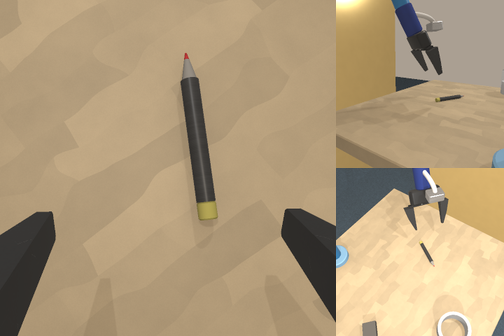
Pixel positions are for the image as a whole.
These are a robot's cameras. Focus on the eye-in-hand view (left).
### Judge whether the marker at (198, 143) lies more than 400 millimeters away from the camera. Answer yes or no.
no

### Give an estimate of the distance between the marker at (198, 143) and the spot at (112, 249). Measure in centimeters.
9.2

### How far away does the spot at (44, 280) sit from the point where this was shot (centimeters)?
20.5

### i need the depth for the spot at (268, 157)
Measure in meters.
0.228

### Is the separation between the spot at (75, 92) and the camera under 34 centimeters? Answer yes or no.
yes

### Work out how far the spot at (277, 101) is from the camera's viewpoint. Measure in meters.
0.233

